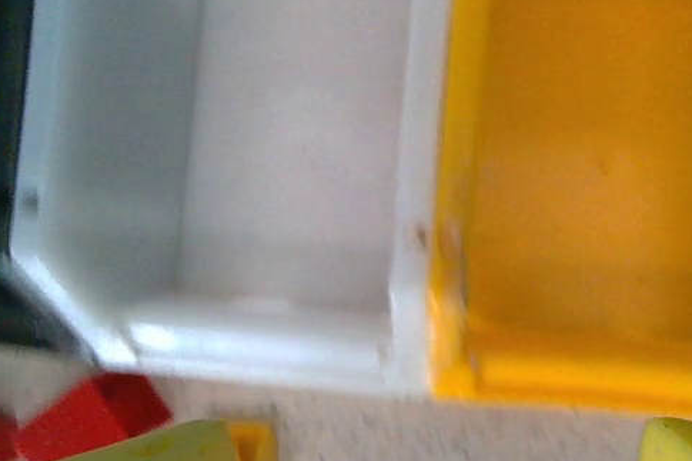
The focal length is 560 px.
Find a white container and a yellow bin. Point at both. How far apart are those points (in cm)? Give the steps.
White container: pixel (233, 113), depth ≈ 23.3 cm
Yellow bin: pixel (658, 220), depth ≈ 22.0 cm
Gap across the image ≈ 17.8 cm
Depth gap = 23.3 - 22.0 = 1.3 cm
Total distance = sqrt(gap across the image^2 + depth gap^2) = sqrt(17.8^2 + 1.3^2) = 17.8 cm
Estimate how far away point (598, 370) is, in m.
0.180
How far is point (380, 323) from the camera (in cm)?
19.9
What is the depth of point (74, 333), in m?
0.191
